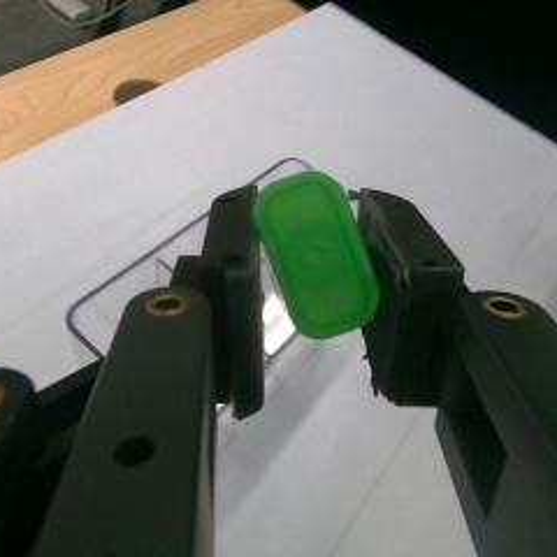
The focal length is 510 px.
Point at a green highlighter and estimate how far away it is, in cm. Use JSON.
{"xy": [302, 214], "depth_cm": 9.7}
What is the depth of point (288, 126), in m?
0.409
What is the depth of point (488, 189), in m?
0.421
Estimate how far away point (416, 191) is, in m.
0.398
